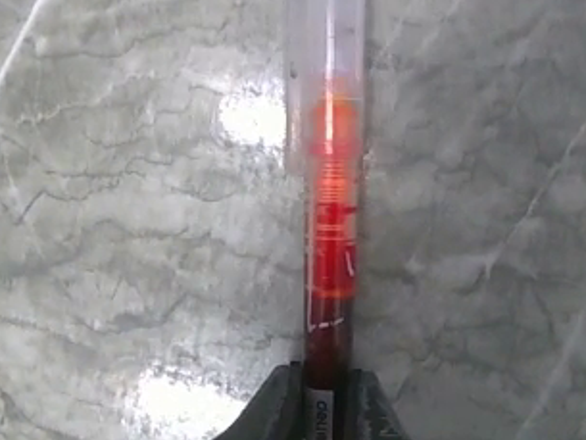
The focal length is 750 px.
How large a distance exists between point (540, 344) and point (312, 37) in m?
0.07

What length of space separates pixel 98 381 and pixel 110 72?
2.45 inches

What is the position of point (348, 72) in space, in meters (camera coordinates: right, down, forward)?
(0.010, -0.027, 0.140)

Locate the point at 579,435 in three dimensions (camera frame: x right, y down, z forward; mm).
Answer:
(58, 43, 144)

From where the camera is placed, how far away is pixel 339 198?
0.462 ft

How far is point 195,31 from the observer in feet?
0.48

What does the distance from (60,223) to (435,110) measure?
77mm

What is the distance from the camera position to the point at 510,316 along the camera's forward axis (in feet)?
0.47

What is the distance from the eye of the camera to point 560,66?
0.14m

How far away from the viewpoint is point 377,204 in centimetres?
14.4

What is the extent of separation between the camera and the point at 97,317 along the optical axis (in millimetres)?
156

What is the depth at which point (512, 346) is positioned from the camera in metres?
0.14

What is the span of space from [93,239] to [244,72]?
0.147 feet

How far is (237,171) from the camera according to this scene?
0.485 ft

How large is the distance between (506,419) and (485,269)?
31 mm

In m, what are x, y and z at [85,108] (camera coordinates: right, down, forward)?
(-0.039, -0.021, 0.151)

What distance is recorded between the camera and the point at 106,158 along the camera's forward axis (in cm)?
15.2

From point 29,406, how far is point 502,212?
106 millimetres
